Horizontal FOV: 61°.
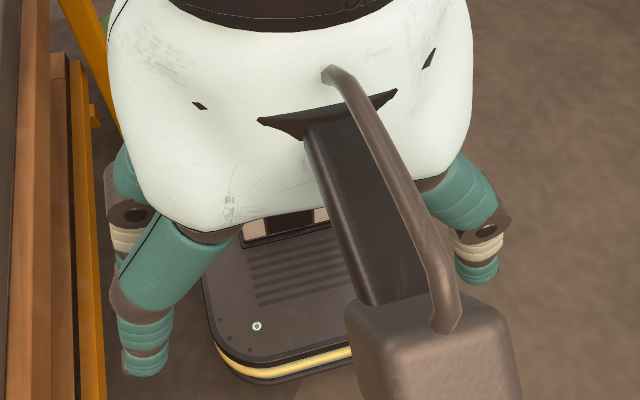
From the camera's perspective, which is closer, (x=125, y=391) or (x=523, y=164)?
(x=125, y=391)

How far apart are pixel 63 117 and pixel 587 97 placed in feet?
5.23

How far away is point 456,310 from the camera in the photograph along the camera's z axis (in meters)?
0.06

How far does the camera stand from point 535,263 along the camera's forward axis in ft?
4.80

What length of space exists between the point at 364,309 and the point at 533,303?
4.758ft

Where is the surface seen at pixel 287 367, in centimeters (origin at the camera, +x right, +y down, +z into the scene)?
(-6.9, 35.4, 114.3)

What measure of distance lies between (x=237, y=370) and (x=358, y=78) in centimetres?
113.2

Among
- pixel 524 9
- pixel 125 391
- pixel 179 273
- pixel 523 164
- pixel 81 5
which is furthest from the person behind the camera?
pixel 524 9

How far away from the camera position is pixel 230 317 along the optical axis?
3.692ft

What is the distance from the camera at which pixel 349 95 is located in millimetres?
81

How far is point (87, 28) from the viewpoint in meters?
1.25

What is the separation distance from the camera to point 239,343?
3.591ft

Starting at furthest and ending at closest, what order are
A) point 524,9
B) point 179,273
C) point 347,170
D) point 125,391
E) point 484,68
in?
point 524,9, point 484,68, point 125,391, point 179,273, point 347,170

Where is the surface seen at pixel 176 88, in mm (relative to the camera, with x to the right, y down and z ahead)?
(-27, -21, 101)

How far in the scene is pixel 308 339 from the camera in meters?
1.10

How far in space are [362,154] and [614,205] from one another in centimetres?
169.9

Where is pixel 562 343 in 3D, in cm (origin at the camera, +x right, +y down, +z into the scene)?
(60.2, 35.6, 134.0)

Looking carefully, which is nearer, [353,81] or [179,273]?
[353,81]

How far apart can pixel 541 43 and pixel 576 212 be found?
732 millimetres

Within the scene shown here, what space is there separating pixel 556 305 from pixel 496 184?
0.39 meters

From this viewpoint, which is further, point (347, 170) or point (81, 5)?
point (81, 5)

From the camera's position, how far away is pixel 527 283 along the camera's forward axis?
143.2 cm

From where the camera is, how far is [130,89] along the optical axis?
10.6 centimetres
